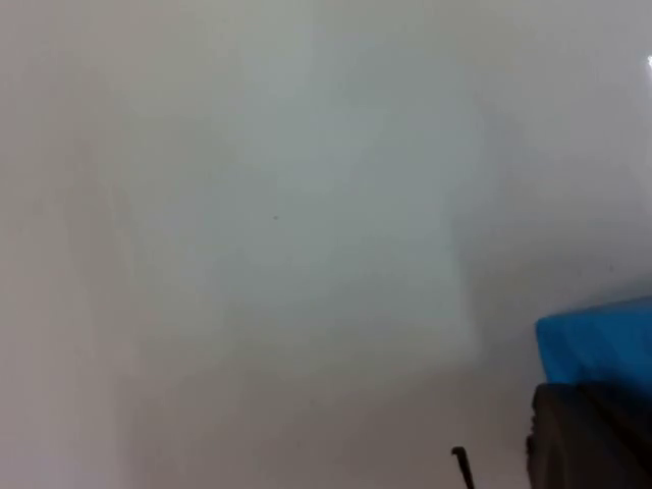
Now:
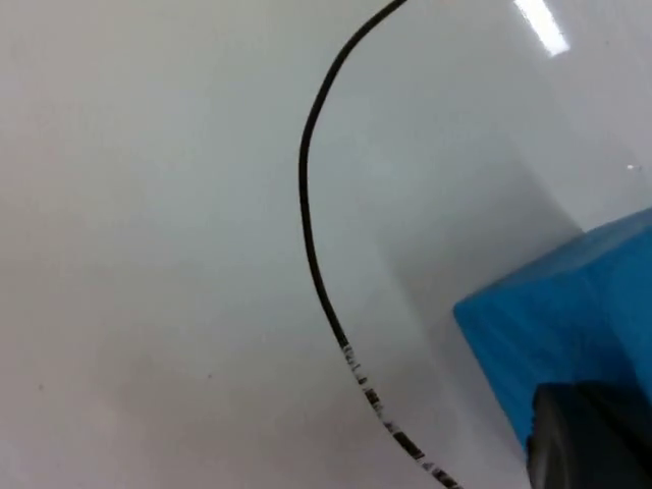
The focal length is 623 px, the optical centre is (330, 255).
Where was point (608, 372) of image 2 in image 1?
moved
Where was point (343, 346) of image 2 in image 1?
out of view
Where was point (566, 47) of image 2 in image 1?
out of view
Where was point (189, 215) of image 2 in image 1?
out of view
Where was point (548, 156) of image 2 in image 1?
out of view
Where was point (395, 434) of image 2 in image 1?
out of view
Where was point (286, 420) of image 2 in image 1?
out of view
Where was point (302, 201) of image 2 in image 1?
out of view
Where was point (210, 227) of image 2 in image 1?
out of view
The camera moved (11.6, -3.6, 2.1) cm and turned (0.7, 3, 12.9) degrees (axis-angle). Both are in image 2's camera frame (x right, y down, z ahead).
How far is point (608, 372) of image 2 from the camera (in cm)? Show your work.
In image 1: it moved, so can't triangulate
Depth ≈ 11.3 cm
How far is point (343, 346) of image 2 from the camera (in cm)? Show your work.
In image 1: out of view, so can't triangulate
Depth ≈ 15.9 cm
